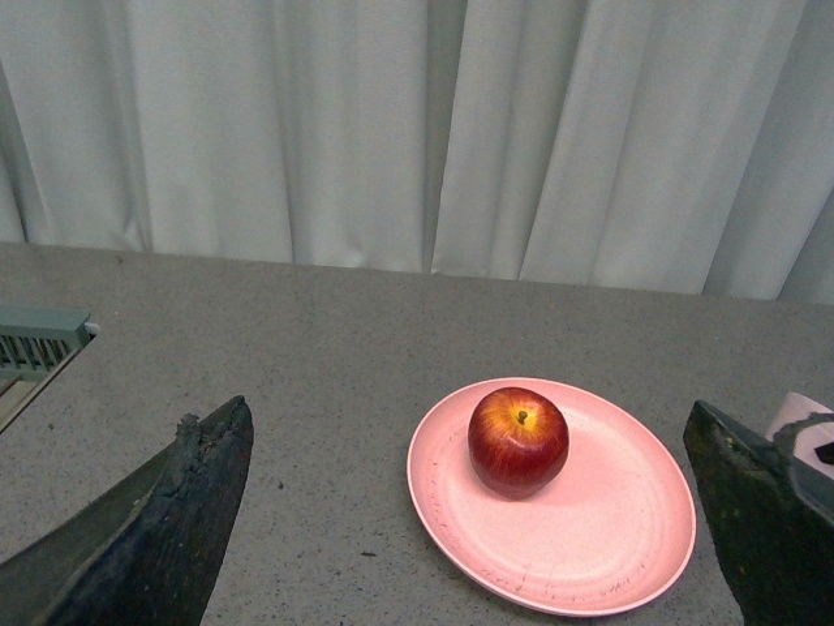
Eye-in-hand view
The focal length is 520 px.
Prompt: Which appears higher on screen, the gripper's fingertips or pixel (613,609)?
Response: the gripper's fingertips

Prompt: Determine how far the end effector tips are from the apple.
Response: 0.302 m

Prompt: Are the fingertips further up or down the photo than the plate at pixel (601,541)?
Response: up

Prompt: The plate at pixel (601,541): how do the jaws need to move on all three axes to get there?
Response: right: 0.131 m / down: 0.276 m / forward: 0.178 m

